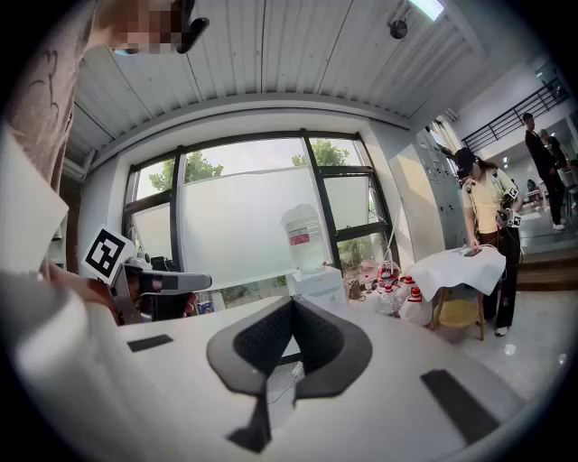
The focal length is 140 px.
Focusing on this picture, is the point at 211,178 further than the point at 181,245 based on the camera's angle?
Yes

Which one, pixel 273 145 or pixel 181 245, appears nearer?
pixel 181 245

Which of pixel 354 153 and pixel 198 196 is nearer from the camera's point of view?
pixel 198 196

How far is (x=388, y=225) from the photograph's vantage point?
164.8cm

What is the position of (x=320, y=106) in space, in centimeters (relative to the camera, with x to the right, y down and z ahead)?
(36.0, -159.4, 139.5)

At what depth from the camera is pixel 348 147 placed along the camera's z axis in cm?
188.7

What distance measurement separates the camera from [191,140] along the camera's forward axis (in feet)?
4.351

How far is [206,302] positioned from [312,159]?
1.971 meters

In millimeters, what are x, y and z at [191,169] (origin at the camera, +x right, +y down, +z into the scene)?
(-1260, -775, 1420)

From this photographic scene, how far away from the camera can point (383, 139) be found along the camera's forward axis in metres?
1.551

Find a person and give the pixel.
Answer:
(484,217)

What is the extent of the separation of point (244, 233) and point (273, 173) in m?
0.772

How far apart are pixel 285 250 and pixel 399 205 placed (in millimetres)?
1505

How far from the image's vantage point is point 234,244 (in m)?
1.389

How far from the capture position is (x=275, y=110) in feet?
4.346

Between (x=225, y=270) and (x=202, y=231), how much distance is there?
49.3cm

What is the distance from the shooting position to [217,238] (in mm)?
1369

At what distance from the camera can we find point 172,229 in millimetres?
1216
